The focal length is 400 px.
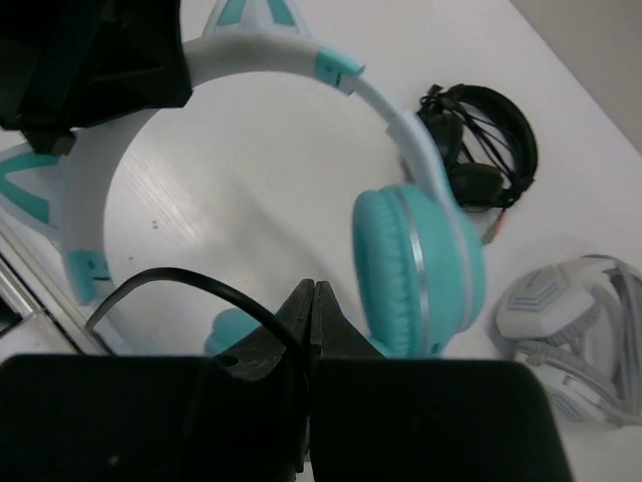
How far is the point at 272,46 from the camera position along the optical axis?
193 mm

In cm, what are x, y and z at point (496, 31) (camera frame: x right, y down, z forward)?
(24.8, -30.7, 58.0)

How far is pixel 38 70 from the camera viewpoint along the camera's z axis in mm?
113

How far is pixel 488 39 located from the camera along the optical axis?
57.3 cm

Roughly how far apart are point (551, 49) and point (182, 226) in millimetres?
599

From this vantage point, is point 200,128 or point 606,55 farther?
point 606,55

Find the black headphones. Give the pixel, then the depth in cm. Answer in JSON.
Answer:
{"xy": [482, 151], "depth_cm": 48.1}

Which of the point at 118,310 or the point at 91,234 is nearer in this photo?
the point at 91,234

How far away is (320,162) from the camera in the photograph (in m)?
0.463

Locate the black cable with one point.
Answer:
[171,277]

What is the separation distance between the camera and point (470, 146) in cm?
47.7

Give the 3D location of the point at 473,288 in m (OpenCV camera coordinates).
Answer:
(0.066, 0.023, 0.181)

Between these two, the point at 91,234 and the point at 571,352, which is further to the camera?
the point at 571,352

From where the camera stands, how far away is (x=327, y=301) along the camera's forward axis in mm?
117

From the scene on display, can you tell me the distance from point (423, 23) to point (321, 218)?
0.328 m

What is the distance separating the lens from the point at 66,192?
0.172 meters

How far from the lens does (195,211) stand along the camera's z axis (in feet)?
1.363

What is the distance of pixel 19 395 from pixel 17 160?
0.188 metres

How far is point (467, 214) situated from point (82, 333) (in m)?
0.442
